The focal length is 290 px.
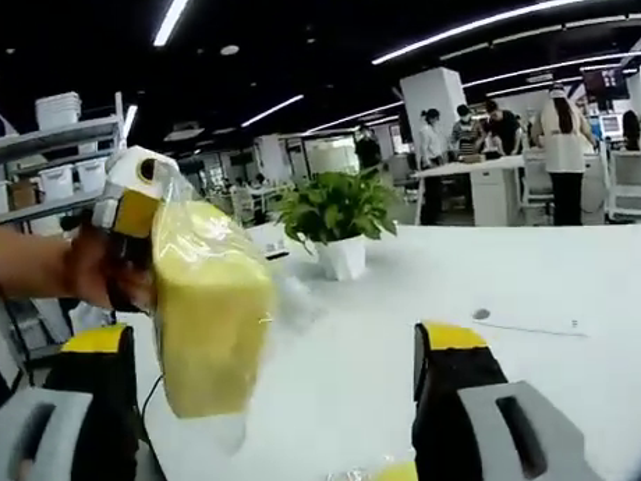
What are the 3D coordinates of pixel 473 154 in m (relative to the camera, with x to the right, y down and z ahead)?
(2.145, -1.091, 3.532)

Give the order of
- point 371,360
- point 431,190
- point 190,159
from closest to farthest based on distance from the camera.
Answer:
point 371,360 < point 431,190 < point 190,159

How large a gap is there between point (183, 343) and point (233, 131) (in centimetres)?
613.1

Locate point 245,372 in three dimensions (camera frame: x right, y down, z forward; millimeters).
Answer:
(-25, 49, 97)

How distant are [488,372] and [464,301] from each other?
59.6 cm

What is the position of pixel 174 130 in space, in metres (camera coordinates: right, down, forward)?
(-2.822, -2.125, 4.925)

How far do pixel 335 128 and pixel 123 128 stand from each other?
4.597 meters

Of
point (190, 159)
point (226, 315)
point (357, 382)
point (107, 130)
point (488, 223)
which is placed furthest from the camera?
point (190, 159)

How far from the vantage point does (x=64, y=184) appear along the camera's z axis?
1.498 m

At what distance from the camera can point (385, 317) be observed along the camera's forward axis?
630 mm

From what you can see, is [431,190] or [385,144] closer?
[431,190]

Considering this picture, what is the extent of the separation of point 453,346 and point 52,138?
259.4cm

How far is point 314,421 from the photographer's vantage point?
1.231 feet

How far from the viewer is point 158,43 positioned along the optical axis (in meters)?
2.127

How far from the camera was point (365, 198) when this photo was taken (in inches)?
31.07

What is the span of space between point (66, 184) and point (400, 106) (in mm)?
5964

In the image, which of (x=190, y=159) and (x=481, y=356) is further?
(x=190, y=159)

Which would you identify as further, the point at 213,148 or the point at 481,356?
the point at 213,148

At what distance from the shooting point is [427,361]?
0.287 ft

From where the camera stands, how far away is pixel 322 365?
19.97 inches

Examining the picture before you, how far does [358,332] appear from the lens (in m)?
0.595

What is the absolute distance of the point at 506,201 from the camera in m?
2.659

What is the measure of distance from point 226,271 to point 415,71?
6275mm
